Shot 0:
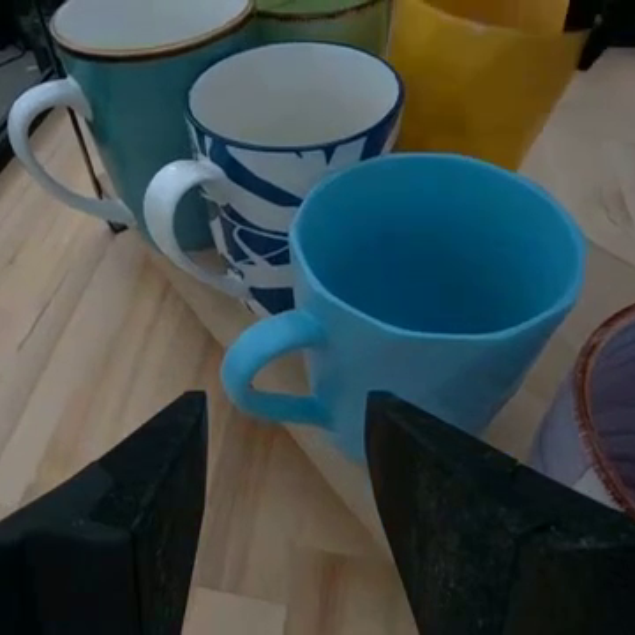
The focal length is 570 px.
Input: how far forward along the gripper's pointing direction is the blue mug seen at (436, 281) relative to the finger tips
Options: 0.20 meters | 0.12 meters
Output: 0.12 meters
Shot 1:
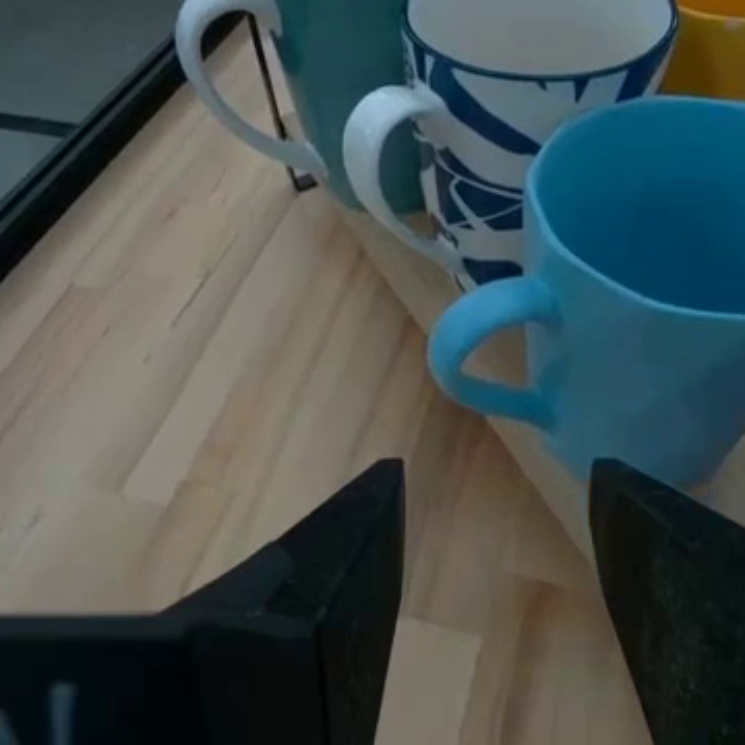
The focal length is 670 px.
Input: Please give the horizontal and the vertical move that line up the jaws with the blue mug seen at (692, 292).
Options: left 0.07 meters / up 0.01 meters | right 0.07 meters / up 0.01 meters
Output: right 0.07 meters / up 0.01 meters
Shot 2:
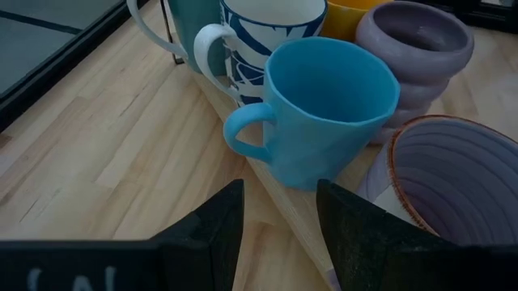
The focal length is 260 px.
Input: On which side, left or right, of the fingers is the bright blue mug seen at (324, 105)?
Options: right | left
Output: right
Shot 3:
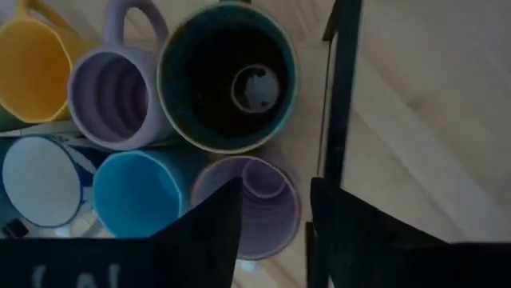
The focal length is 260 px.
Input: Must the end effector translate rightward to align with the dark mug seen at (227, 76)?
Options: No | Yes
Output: No
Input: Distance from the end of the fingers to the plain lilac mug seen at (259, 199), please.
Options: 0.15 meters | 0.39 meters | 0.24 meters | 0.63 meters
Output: 0.15 meters
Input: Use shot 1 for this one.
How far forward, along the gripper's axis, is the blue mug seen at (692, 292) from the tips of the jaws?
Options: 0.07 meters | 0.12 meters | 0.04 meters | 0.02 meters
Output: 0.12 meters
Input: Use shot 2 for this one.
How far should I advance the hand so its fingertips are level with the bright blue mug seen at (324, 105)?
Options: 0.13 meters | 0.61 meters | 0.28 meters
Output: 0.13 meters
